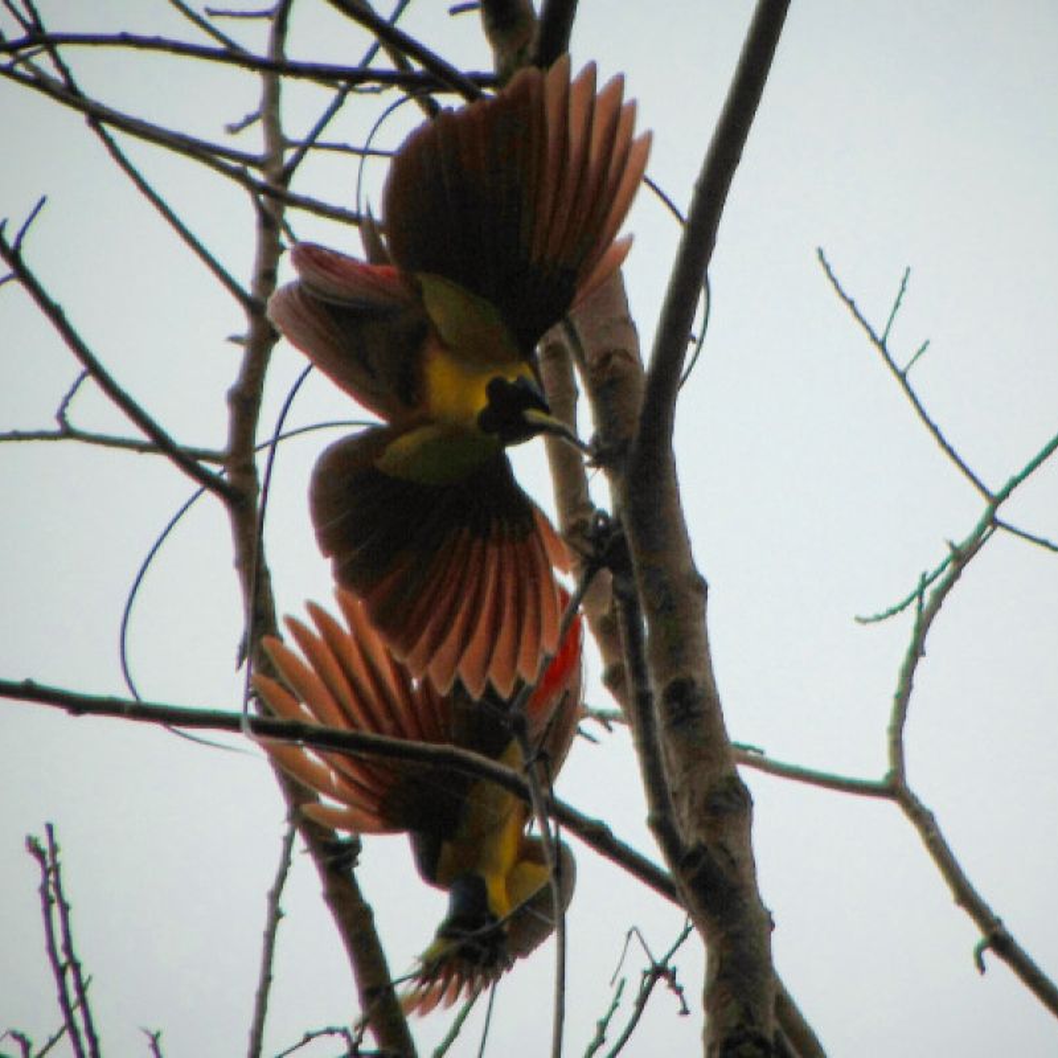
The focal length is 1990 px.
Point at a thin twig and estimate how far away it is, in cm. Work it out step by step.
Location: (901, 376)
Opposite edges: (819, 249), (987, 500)
Span in the image = √((987 − 819)² + (500 − 249)²) = 302 px
Real span ≈ 18.0 cm
Distance from the camera = focal length × real span ÷ span in the image = 1990 × 18.0 ÷ 302 = 118.6 cm
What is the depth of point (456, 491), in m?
0.994
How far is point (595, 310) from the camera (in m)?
0.887
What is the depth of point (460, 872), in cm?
108.8
